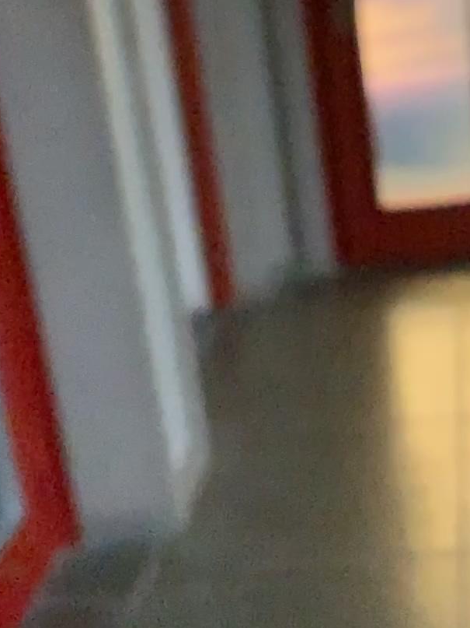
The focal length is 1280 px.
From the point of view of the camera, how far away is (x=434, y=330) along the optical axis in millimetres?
3918

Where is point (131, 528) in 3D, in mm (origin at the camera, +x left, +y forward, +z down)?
(235, 2954, 488)

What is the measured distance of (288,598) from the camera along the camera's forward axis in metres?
2.63

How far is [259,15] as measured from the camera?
4355mm

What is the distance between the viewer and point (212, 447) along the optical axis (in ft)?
10.9

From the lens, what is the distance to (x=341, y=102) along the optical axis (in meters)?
4.45

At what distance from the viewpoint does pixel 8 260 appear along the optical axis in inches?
107

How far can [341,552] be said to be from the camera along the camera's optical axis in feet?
9.09

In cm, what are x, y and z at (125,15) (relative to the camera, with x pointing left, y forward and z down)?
(24, 276, -65)

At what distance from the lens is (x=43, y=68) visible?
2.62 meters

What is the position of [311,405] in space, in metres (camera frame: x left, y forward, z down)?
(-0.21, 3.51, 0.25)

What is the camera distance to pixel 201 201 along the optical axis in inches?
170
